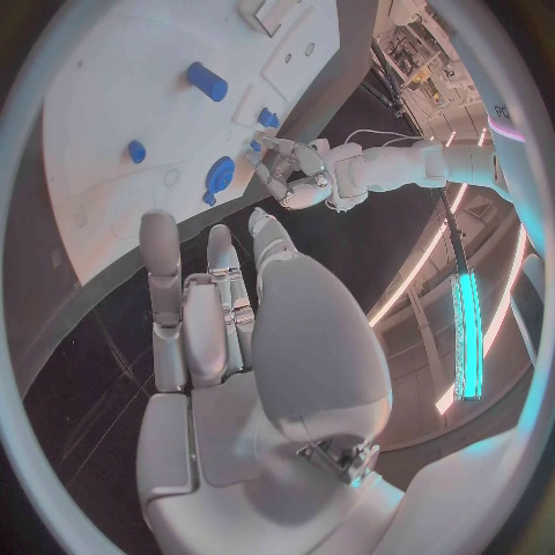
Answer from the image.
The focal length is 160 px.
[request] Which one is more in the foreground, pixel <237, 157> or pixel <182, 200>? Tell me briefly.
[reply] Pixel <182, 200>, it seems.
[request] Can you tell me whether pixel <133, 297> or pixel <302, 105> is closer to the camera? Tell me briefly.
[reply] Should be pixel <302, 105>.
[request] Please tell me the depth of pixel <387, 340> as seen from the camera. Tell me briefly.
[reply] Maybe 2153 mm.
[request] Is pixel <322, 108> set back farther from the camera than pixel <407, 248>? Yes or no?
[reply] No.
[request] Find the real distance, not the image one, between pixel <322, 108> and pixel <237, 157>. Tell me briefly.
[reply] Roughly 348 mm in a straight line.
